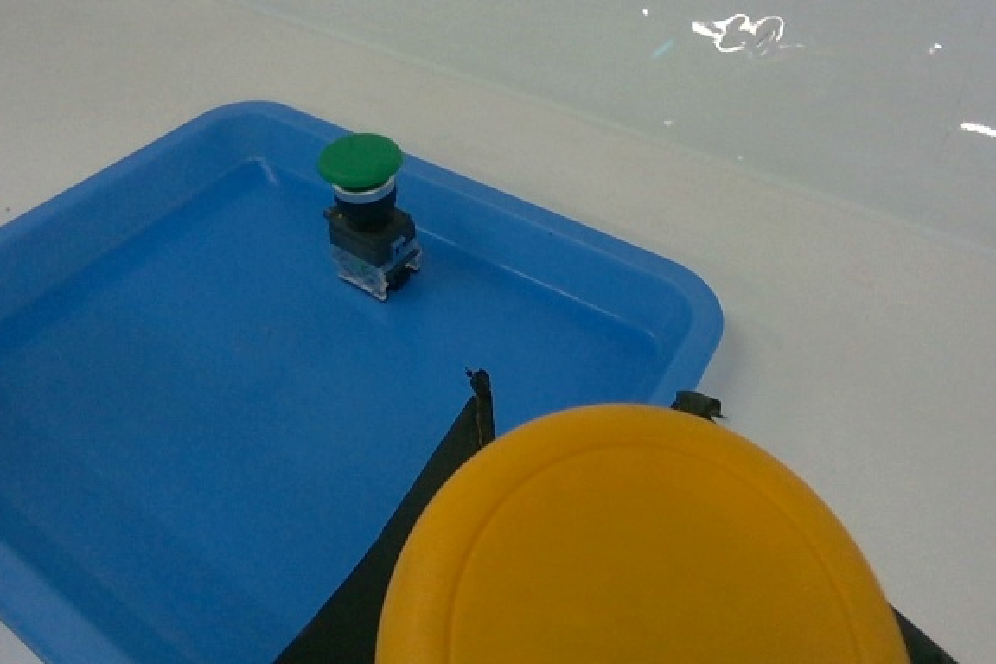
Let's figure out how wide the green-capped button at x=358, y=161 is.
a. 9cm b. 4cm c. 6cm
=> b.
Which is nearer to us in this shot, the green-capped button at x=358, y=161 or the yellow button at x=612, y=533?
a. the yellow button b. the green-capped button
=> a.
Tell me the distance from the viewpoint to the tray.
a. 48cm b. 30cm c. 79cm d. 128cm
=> b.
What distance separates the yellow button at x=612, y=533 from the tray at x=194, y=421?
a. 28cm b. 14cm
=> a.
